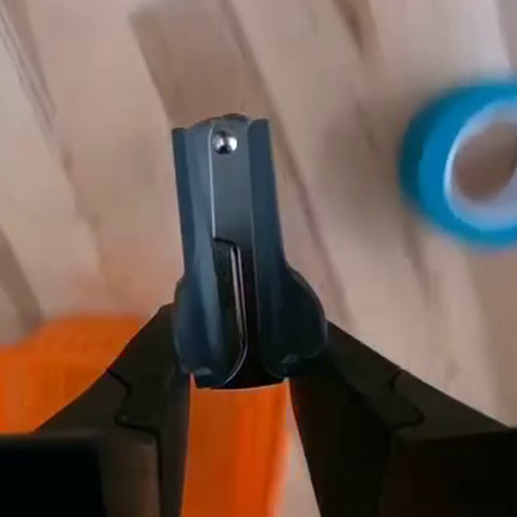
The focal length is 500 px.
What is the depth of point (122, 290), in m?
0.23
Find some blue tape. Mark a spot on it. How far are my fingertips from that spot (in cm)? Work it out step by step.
Where the fingertips would meet: pixel (247, 325), depth: about 10.9 cm
Blue tape: pixel (442, 119), depth: about 19.0 cm
Forward = object depth - fingertip depth = 19.0 - 10.9 = 8.1 cm
Right of the fingertips: about 8.2 cm
Down from the fingertips: about -6.5 cm
Straight-line distance = sqrt(forward^2 + right^2 + down^2) = sqrt(8.1^2 + 8.2^2 + (-6.5)^2) = 13.2 cm
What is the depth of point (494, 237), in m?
0.20
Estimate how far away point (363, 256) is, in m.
0.22
